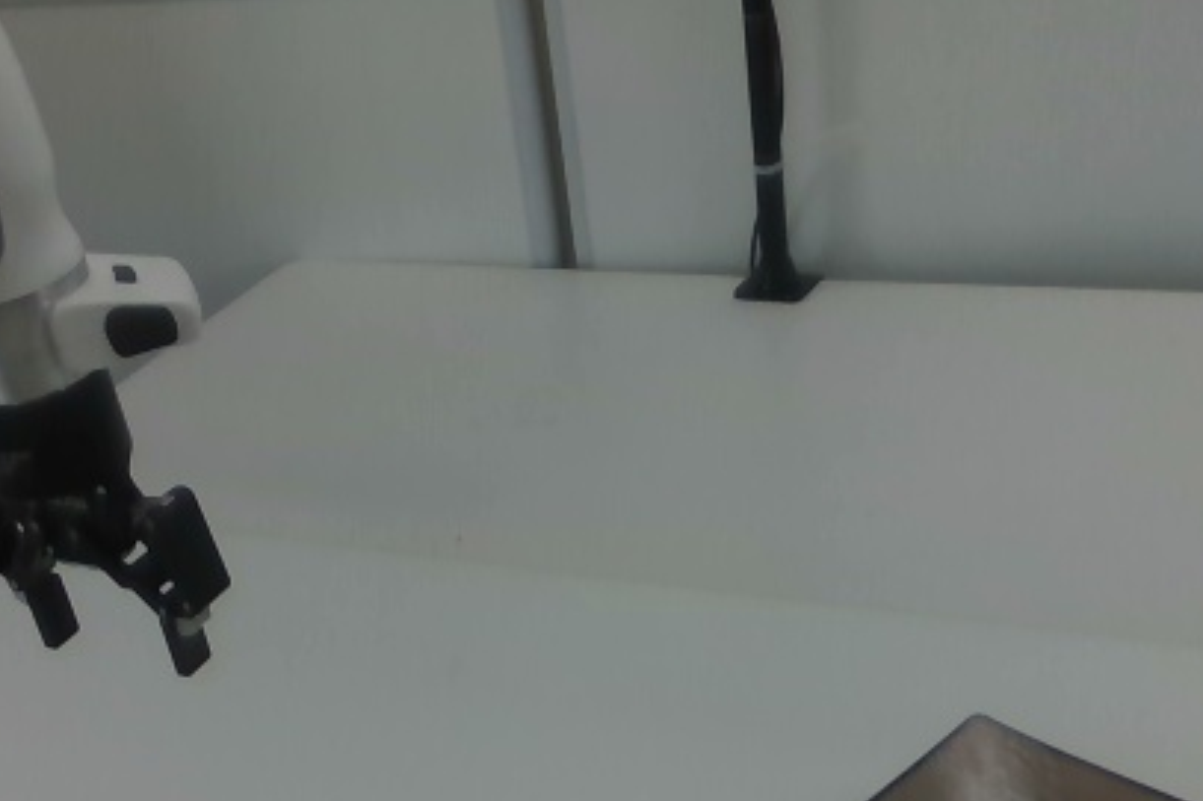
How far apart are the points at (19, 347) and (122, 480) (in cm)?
9.2
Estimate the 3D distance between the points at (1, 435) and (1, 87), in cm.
15.9
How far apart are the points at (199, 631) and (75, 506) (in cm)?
8.8
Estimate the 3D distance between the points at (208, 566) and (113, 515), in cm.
5.2
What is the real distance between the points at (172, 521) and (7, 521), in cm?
13.0
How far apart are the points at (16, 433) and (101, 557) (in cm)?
8.0
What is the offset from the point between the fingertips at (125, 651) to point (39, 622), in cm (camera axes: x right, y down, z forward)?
-4.7, -1.6, 0.4
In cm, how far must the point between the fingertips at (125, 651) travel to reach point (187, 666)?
5.1
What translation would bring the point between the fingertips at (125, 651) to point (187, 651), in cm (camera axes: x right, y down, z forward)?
4.0, 0.0, -3.7
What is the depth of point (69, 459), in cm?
85.2
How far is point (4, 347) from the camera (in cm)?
80.8
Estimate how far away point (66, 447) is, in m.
0.85
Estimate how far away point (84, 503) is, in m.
0.88
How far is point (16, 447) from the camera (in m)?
0.84
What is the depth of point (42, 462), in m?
0.85
